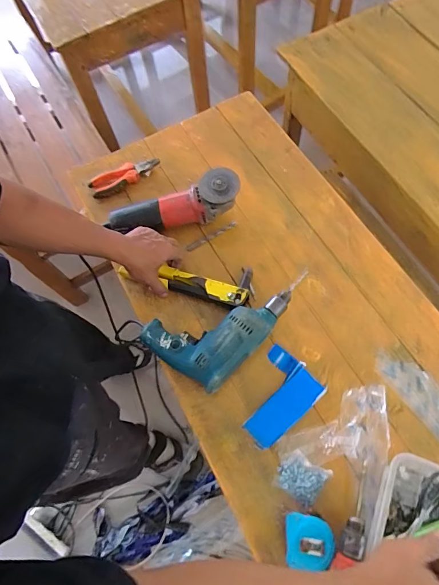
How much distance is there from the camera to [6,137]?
129.6 centimetres

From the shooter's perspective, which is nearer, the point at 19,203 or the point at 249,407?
the point at 19,203

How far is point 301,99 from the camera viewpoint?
3.077ft

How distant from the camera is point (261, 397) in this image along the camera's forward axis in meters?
0.64

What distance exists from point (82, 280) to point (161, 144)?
0.71 meters

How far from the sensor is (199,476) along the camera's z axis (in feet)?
3.98

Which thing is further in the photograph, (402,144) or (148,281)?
(402,144)

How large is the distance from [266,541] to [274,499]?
2.17 inches

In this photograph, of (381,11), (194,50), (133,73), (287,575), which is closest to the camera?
(287,575)

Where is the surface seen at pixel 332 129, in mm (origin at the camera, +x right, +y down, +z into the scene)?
(272, -392, 922)

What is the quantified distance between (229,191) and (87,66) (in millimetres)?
768

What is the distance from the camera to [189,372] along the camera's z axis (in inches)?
24.34

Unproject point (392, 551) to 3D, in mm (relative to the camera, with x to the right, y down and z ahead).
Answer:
(189, 282, 418)

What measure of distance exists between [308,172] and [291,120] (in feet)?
1.12

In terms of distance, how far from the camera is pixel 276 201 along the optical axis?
0.79 meters

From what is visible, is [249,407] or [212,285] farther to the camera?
[212,285]

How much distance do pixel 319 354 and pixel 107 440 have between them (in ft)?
1.40

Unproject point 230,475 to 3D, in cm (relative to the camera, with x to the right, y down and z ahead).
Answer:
(1.7, 28.6, 60.0)

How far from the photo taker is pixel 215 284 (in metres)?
0.70

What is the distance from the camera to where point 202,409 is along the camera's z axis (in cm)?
64.3

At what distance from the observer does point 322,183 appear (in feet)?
2.64

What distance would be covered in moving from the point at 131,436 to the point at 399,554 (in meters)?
0.58

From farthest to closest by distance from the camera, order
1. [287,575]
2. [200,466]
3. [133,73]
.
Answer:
[133,73] > [200,466] > [287,575]
